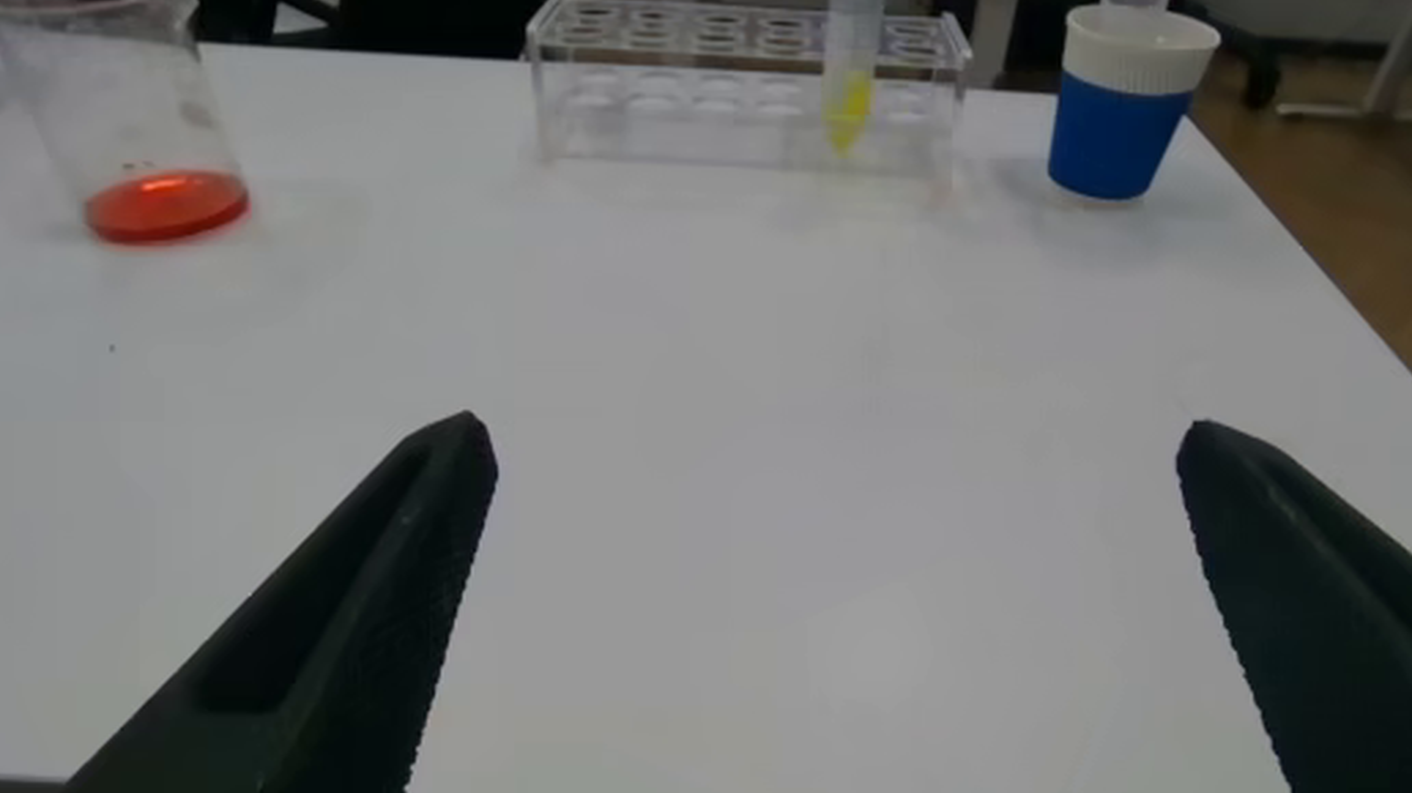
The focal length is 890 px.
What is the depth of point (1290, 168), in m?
2.375
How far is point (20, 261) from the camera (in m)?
0.412
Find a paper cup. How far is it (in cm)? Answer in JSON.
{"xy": [1139, 53], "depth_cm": 43.9}
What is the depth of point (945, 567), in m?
0.303
